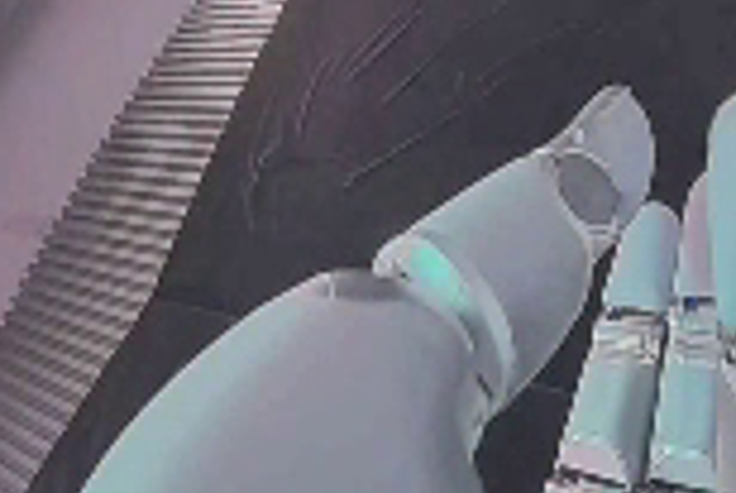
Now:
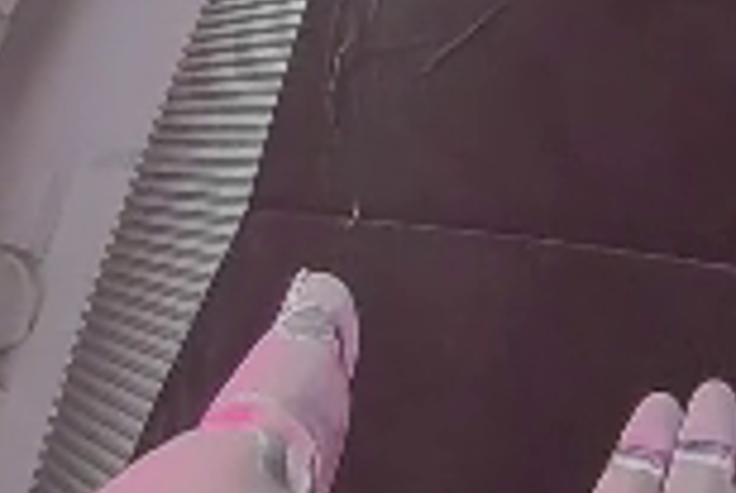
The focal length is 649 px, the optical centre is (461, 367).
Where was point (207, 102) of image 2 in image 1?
[124, 185]
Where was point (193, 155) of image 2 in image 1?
[104, 235]
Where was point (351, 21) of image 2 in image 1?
[274, 129]
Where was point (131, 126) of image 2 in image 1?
[46, 199]
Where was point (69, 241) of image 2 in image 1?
out of view
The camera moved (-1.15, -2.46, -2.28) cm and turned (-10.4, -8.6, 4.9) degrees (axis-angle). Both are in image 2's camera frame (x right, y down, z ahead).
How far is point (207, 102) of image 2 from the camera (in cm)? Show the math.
In image 1: (124, 185)
Lens distortion: too large to triangulate
Estimated depth: about 134.1 cm
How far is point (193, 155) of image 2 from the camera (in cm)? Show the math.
In image 1: (104, 235)
Lens distortion: too large to triangulate
Estimated depth: about 130.2 cm
